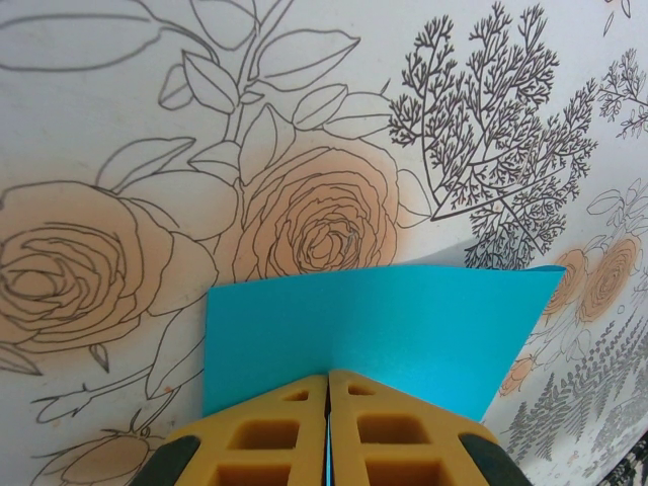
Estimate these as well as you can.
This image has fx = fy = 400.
[request] Where do I need to move, side to side and up and down, to be pointing at the paper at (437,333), in centimetres?
[reply] Right 2.7cm, up 0.9cm
[request] How far forward must the end effector still travel before its fingertips draw even with the paper, in centimetres?
[reply] 1.1cm
